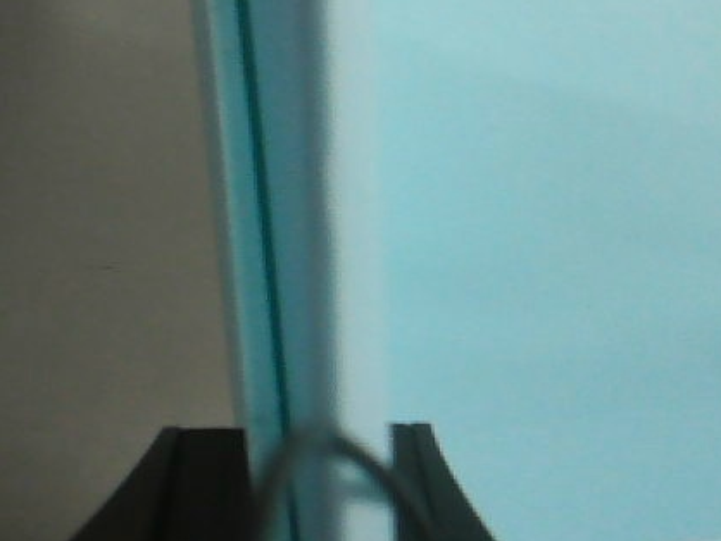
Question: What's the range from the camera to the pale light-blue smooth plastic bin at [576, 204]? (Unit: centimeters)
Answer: Around 19.5 cm

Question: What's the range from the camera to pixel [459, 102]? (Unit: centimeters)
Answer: Around 18.3 cm

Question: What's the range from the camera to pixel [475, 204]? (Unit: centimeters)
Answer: Around 19.3 cm

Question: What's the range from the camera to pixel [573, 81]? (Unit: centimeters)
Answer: Around 18.4 cm

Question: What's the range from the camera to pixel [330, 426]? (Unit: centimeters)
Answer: Around 8.9 cm

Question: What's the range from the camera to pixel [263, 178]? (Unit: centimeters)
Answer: Around 9.0 cm

